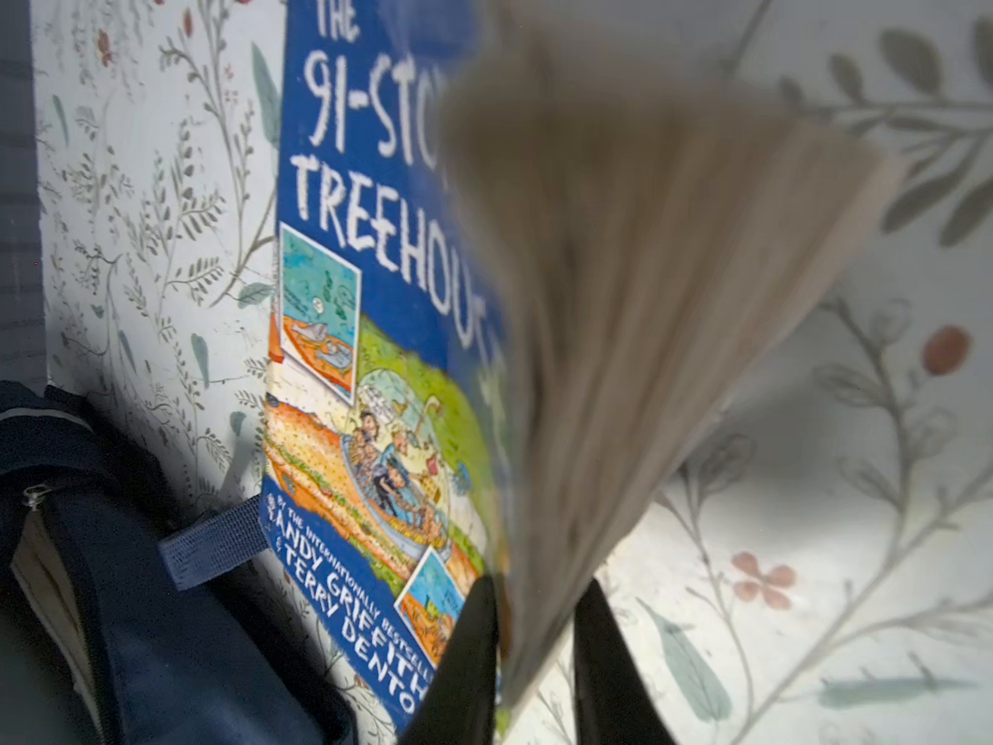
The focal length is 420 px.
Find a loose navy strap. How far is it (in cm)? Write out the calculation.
Location: (212, 541)
Endpoints: (206, 517), (231, 570)
Size in the image = sqrt((231 - 206)**2 + (570 - 517)**2) = 59 px
Actual size ~ 2.9 cm
Distance from the camera = focal length * actual size / size in the image = 420 * 2.9 / 59 = 20.6 cm
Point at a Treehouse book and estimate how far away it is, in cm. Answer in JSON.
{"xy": [377, 361], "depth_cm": 11.1}
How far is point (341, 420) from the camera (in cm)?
12.4
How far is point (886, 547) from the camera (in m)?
0.083
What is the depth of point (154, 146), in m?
0.193
